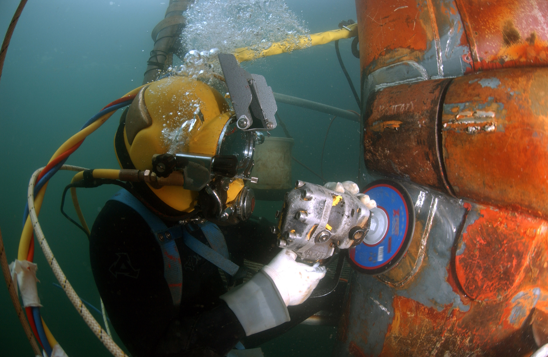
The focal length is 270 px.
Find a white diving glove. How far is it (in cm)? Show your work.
Location: (272, 292)
Opposite edges: (237, 317), (324, 266)
Size in the image = √((324 - 237)² + (317 - 266)²) = 101 px
Physical size ≈ 21.0 cm
Depth = focal length · physical size / size in the image = 270 · 21.0 / 101 = 56.1 cm
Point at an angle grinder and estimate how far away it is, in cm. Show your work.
Location: (347, 225)
Opposite edges: (279, 220), (412, 228)
Size in the image = √((412 - 279)² + (228 - 220)²) = 133 px
Physical size ≈ 24.5 cm
Depth = focal length · physical size / size in the image = 270 · 24.5 / 133 = 49.7 cm
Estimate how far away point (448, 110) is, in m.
0.463
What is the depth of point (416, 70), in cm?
56.7
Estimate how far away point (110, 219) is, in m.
0.568
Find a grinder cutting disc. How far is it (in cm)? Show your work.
Location: (385, 229)
Opposite edges: (371, 274), (399, 184)
Size in the image = √((399 - 371)² + (274 - 184)²) = 94 px
Physical size ≈ 20.2 cm
Depth = focal length · physical size / size in the image = 270 · 20.2 / 94 = 58.0 cm
